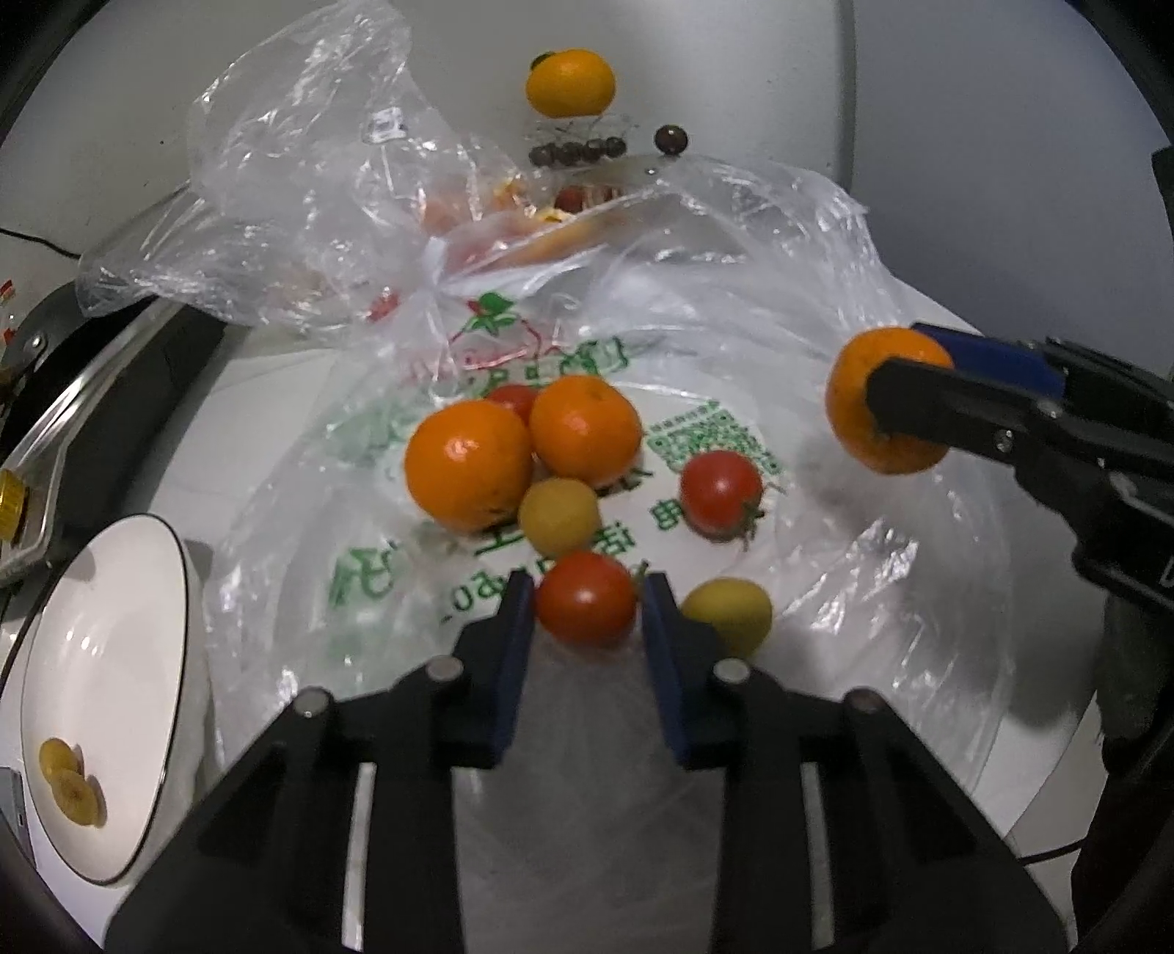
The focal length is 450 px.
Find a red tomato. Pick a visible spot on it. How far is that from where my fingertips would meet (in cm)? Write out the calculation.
Where the fingertips would meet: pixel (583, 590), depth ≈ 13.1 cm
Red tomato: pixel (585, 601), depth ≈ 11.0 cm
Forward = object depth − fingertip depth = 11.0 − 13.1 = -2.1 cm
Right of the fingertips ≈ 0.1 cm
Down from the fingertips ≈ -0.3 cm
Straight-line distance = √(forward² + right² + down²) = √((-2.1)² + 0.1² + (-0.3)²) = 2.1 cm
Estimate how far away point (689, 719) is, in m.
0.07
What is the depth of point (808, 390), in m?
0.18
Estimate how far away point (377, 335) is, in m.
0.20
